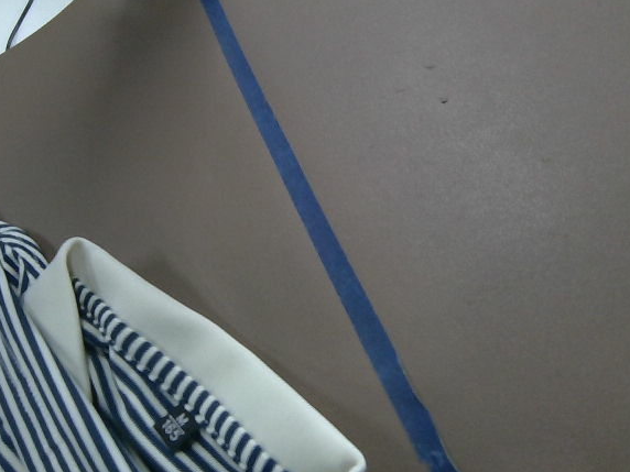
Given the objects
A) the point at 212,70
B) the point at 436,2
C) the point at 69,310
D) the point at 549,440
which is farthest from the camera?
the point at 212,70

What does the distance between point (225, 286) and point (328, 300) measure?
0.156 ft

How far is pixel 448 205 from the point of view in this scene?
0.672 feet

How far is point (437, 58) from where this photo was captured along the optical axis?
237mm

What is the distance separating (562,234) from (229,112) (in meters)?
0.166

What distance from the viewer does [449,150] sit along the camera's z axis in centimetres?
21.5

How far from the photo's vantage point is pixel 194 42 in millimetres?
293

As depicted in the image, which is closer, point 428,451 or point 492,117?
point 428,451

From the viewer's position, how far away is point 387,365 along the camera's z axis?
0.609 feet

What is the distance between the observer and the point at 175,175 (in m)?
0.255

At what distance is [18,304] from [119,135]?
0.103 meters

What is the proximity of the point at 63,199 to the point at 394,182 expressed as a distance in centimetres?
17.8

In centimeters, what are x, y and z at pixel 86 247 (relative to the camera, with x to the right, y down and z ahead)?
(-10.3, 0.5, 22.8)

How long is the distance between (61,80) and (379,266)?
9.57 inches

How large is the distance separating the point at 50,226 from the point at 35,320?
0.206ft

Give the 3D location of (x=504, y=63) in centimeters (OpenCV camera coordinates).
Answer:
(8.4, -7.6, 22.5)

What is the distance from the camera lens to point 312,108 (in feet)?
0.810

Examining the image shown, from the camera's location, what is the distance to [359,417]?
0.593 ft

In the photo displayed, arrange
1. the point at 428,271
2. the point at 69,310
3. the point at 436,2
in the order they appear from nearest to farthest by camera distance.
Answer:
the point at 428,271, the point at 69,310, the point at 436,2

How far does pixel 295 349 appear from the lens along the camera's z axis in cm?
19.8

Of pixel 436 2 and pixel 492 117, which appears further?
pixel 436 2

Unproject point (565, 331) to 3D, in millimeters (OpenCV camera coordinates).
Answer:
(85, 32, 173)

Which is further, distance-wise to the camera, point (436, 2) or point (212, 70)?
point (212, 70)
